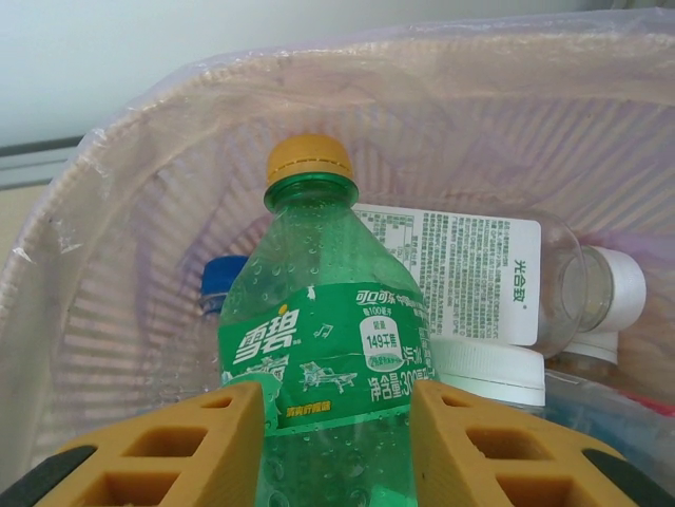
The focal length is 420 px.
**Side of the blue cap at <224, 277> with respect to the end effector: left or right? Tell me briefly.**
Left.

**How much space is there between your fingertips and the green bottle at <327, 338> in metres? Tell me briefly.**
0.014 m, roughly.

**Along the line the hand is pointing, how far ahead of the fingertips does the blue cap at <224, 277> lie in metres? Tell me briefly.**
0.082 m.

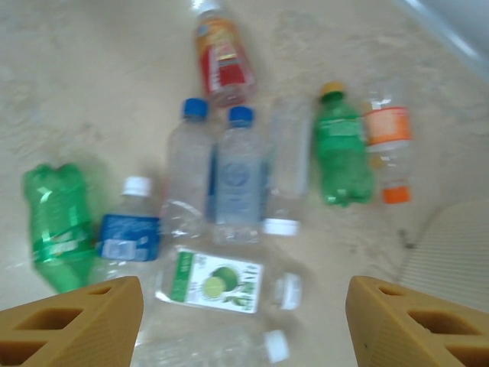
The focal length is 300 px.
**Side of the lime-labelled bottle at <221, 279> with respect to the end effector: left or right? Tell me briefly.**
Left.

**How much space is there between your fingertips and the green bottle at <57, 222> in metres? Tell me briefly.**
0.287 m, roughly.

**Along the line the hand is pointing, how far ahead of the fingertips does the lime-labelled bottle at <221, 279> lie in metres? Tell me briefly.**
0.175 m.

